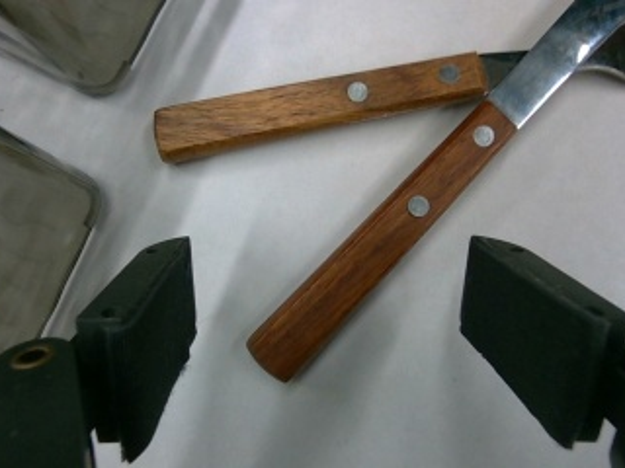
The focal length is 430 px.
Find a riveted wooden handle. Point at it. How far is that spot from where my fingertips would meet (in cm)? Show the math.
Where the fingertips would meet: at (330, 262), depth ≈ 11.4 cm
Riveted wooden handle: at (208, 127), depth ≈ 12.4 cm
Ahead = object depth - fingertip depth = 12.4 - 11.4 = 1.0 cm
Right of the fingertips ≈ -3.5 cm
Down from the fingertips ≈ -3.9 cm
Distance = √(ahead² + right² + down²) = √(1.0² + (-3.5)² + (-3.9)²) = 5.3 cm
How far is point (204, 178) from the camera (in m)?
0.13
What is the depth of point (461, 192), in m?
0.12
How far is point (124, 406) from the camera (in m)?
0.07
